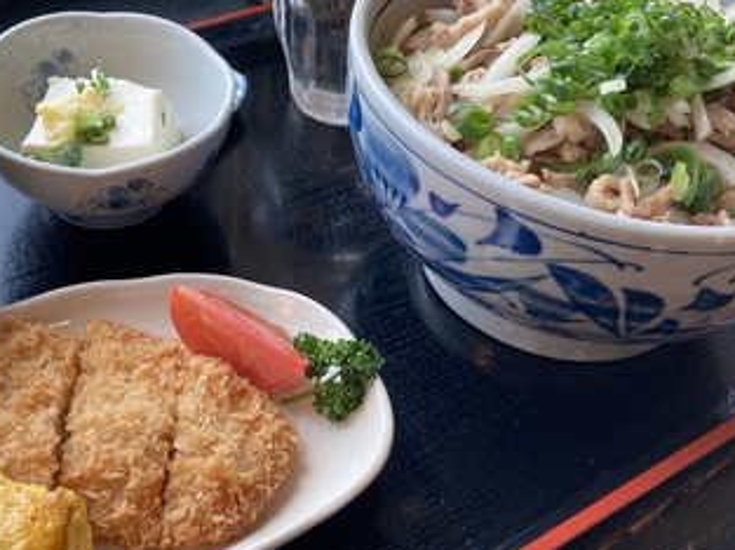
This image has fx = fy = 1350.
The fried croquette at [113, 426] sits 0.442 m from the camera.
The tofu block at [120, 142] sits 0.505 m from the camera.
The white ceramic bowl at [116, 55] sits 0.570 m from the camera.
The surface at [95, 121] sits 0.506 m from the camera.
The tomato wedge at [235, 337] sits 0.467 m from the camera.
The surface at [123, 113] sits 0.517 m from the camera.
